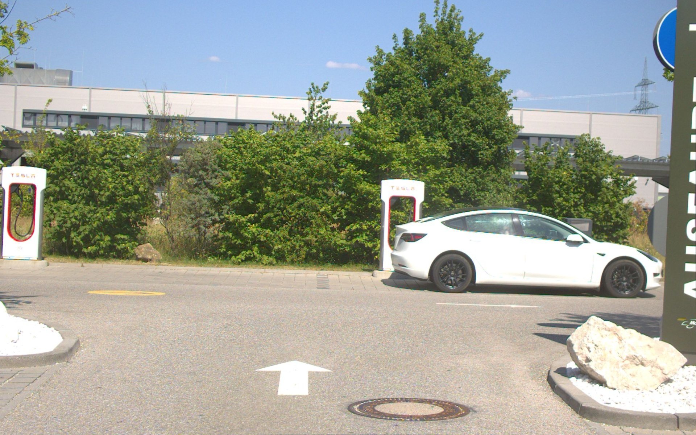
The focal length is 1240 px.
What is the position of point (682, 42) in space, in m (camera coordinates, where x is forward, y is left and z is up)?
(10.76, -2.92, 1.47)

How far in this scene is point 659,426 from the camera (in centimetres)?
740

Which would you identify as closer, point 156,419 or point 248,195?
point 156,419

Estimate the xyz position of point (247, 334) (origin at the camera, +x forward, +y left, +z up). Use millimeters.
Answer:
(11779, 929, -1141)

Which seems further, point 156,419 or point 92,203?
point 92,203

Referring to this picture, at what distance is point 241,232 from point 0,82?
14.6 meters

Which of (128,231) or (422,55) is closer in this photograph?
(128,231)

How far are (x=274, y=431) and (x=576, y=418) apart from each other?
1.92m

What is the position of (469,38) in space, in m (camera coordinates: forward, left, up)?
(28.34, -2.83, 3.95)

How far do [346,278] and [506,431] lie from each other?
48.8 ft

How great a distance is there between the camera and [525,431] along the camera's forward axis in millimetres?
7478

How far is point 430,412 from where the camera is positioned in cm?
794

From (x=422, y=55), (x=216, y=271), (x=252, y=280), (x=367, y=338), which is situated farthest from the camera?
(x=422, y=55)

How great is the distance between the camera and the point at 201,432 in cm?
735

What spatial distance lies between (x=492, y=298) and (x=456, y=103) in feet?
30.6

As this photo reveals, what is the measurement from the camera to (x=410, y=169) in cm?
2468

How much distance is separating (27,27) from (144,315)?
3232 millimetres

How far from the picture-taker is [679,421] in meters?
7.54

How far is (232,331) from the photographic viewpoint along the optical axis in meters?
11.9

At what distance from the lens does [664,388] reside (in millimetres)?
8511

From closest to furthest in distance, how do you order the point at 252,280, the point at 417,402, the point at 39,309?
the point at 417,402
the point at 39,309
the point at 252,280

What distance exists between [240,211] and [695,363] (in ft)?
56.5

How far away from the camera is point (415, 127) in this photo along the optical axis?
89.7ft
